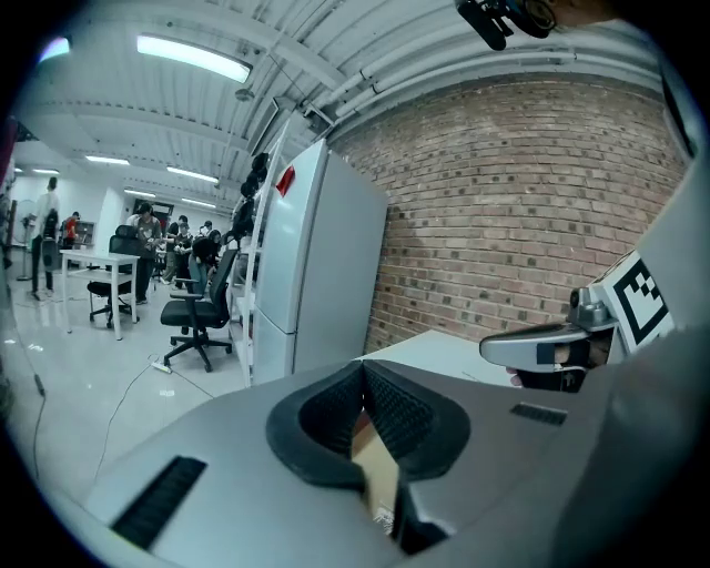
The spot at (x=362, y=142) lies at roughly 52.1 in from the camera.
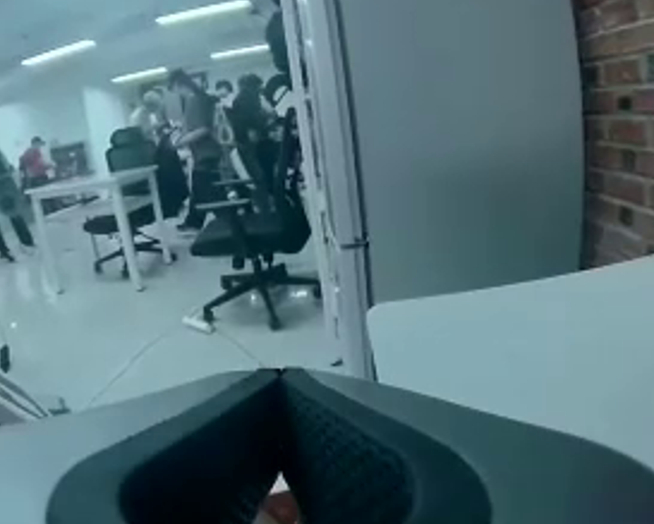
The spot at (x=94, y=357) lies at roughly 60.3 in from the camera.
